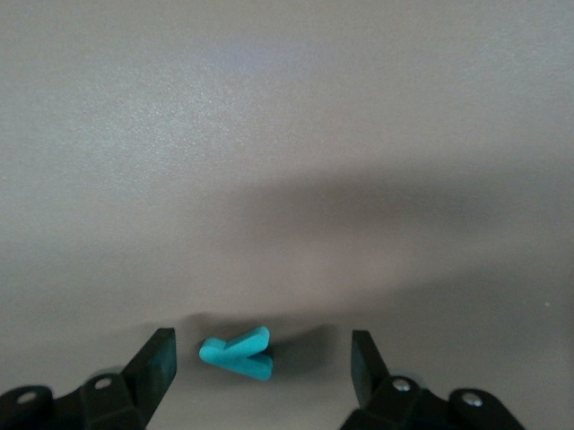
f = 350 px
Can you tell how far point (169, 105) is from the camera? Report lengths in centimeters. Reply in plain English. Point (169, 105) sits 15.4 centimeters from the camera.
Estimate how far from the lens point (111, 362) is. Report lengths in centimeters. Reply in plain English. The distance between the camera and point (111, 362) comes out to 17.3 centimeters.
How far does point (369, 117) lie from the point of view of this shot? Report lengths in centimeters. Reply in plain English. In this image, the depth of point (369, 117) is roughly 15.2 centimeters.
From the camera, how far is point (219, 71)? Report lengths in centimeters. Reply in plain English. As far as I can tell, point (219, 71) is 15.1 centimeters from the camera.
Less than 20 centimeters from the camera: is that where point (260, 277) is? yes
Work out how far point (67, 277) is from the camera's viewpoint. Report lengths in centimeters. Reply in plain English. The camera sees point (67, 277) at a depth of 16.7 centimeters.
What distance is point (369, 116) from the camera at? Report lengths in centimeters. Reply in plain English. In camera coordinates, point (369, 116) has a depth of 15.2 centimeters.
